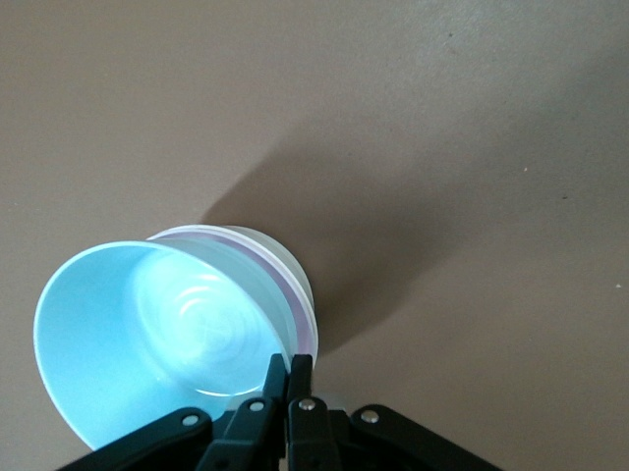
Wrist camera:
1. i need the depth for the point at x=184, y=224
A rough figure will do.
Approx. 24 centimeters
2. How far away from the viewer does the point at x=82, y=319 sit? A rough figure will do.
Approx. 17 centimeters
3. How far does the camera sit from the point at x=407, y=398? A rough figure will do.
Approx. 25 centimeters
4. Report the depth value at the point at x=128, y=418. A rough figure will do.
Approx. 17 centimeters
5. How far into the scene is the point at x=325, y=229, counting from the camera? A rough figure will do.
Approx. 23 centimeters
6. How much distance lies between the point at x=128, y=418 and the point at x=234, y=397, point to point? A rough figure will do.
Approx. 5 centimeters
